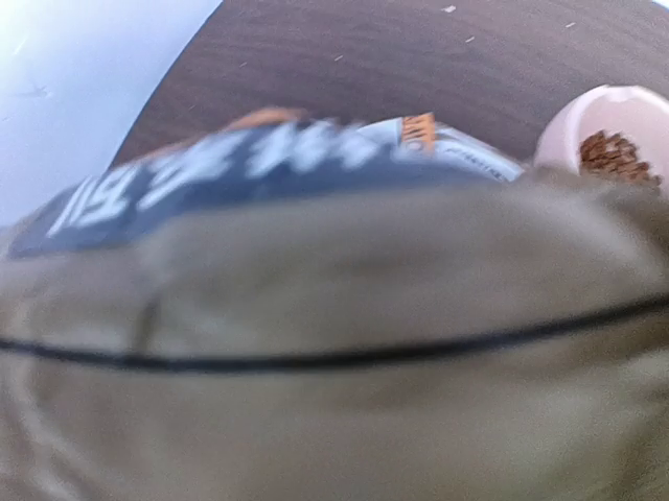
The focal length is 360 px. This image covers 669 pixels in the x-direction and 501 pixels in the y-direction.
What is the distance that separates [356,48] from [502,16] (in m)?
0.170

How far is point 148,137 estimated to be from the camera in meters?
0.428

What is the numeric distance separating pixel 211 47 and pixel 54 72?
0.236 meters

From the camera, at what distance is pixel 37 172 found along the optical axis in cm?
38.1

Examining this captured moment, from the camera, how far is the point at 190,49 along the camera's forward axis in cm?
44.6

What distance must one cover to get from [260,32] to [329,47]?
0.117 meters

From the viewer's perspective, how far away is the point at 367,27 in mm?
351

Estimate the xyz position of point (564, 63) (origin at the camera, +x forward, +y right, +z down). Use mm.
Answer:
(274, 228, -187)

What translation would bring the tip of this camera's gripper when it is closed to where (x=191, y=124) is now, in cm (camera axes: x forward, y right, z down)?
(30.9, -18.8, -21.0)

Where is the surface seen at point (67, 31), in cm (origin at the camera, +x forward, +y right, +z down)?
(32.2, -37.5, -29.8)

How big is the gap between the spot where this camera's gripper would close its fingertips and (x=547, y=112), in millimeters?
318

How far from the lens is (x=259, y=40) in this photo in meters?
0.400

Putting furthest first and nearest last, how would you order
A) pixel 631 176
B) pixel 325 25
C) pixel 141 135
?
pixel 141 135
pixel 325 25
pixel 631 176

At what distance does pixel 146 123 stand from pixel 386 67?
343mm

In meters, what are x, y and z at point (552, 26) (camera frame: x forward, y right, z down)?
(0.285, 0.231, -0.241)

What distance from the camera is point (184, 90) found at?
42.4 centimetres

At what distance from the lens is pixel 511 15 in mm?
302

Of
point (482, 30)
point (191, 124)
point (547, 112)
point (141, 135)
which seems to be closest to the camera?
point (547, 112)

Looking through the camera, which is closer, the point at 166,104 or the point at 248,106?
the point at 248,106

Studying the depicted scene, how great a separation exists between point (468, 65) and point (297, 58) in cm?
19.4

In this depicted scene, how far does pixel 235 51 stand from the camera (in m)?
0.409

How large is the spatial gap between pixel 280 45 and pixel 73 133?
33.3 cm

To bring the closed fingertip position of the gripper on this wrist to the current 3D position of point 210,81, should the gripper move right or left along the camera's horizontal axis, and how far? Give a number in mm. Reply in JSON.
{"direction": "left", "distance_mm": 172}

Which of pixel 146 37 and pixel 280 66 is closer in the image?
pixel 280 66

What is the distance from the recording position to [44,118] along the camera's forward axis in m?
0.358

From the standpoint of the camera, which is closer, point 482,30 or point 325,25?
point 482,30
